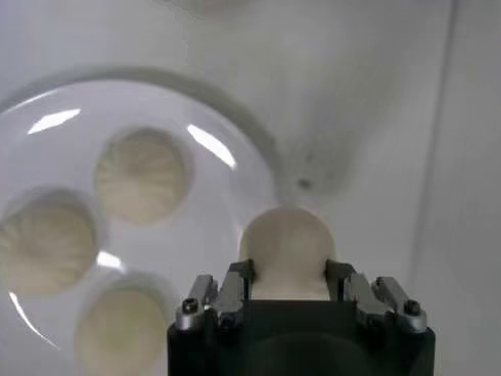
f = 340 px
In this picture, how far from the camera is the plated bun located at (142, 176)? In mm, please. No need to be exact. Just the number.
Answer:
325
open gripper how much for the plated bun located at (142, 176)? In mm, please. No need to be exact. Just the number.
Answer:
89
